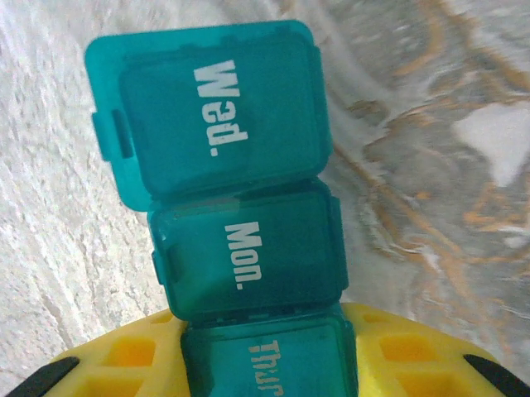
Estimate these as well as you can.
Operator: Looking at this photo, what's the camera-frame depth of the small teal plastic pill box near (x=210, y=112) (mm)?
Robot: approximately 60 mm
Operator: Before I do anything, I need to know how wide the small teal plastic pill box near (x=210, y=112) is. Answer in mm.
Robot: approximately 31 mm
